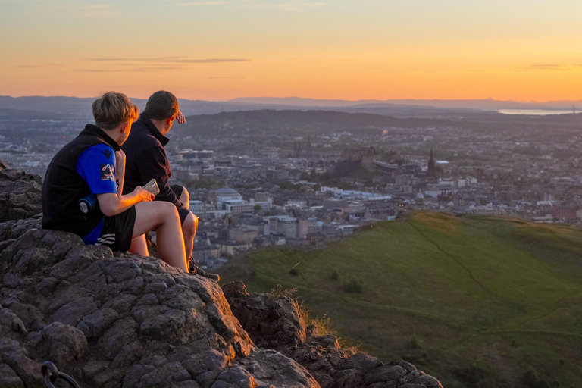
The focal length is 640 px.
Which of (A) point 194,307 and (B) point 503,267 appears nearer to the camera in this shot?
(A) point 194,307

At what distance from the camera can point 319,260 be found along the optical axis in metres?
22.2

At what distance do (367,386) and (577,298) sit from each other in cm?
1843

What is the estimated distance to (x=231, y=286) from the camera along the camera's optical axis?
263 inches

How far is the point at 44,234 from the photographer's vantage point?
15.2 ft

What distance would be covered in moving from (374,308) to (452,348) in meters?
3.05

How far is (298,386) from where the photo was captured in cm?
411

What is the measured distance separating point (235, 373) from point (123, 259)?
1.26 m

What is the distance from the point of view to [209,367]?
12.5 ft

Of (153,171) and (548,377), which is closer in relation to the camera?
(153,171)

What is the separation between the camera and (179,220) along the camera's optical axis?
520cm

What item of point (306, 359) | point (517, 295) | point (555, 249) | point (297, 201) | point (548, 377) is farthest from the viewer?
point (297, 201)

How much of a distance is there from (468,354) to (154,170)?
1326 cm

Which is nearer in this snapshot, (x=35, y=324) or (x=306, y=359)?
(x=35, y=324)

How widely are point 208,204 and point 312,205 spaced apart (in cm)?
1168

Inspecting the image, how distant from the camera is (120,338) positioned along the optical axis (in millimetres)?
3943

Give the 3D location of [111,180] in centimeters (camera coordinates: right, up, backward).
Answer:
(-123, 9, -435)

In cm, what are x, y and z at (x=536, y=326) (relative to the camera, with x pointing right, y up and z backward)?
(726, -392, -1886)

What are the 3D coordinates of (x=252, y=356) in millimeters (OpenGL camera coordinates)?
(-260, -1106, -4332)

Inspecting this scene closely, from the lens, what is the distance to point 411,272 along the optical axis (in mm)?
23078

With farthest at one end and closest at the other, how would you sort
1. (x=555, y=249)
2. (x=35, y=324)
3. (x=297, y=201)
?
(x=297, y=201) > (x=555, y=249) > (x=35, y=324)

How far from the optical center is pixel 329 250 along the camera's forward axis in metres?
23.2

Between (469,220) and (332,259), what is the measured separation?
447 inches
